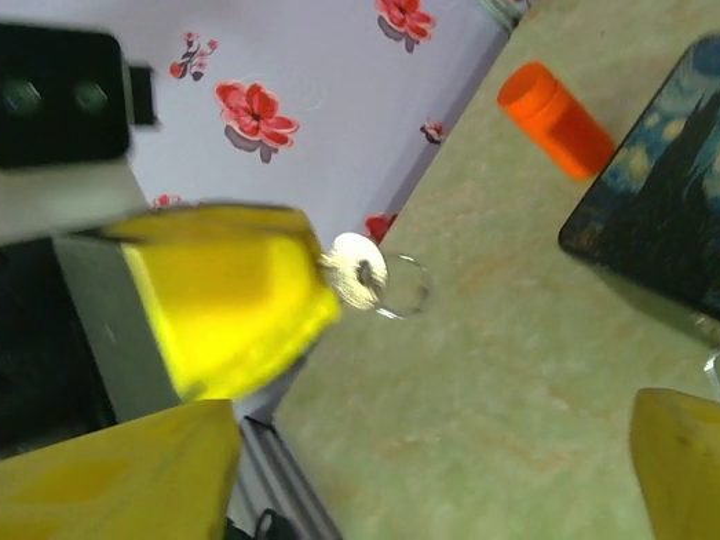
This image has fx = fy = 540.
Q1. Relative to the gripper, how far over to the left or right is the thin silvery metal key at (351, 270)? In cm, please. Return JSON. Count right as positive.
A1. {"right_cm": -1.8}

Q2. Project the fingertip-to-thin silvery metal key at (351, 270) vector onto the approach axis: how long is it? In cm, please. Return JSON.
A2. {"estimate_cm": 3.3}

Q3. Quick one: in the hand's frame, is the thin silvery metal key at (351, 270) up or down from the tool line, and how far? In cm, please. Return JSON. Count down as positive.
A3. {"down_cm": -1.1}

